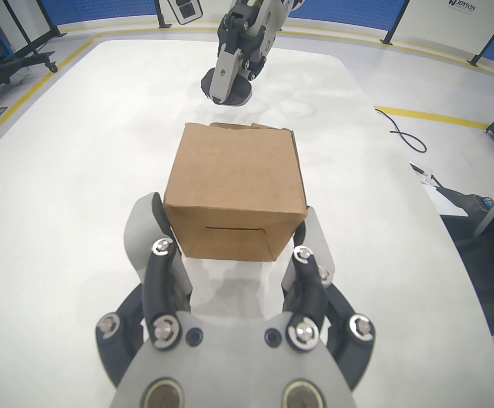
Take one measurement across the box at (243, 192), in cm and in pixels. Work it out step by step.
True size ≈ 7.7 cm
Opposite edges: (165, 190), (305, 194)
Apparent size = √((305 − 165)² + (194 − 190)²) = 140 px
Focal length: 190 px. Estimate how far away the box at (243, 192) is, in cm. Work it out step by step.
Distance from the camera = focal length × true size / apparent size = 190 × 7.7 / 140 = 10.4 cm
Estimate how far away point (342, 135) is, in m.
0.275
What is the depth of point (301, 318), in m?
0.061
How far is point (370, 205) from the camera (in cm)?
20.8
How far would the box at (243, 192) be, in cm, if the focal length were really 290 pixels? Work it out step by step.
Distance from the camera = focal length × true size / apparent size = 290 × 7.7 / 140 = 15.9 cm
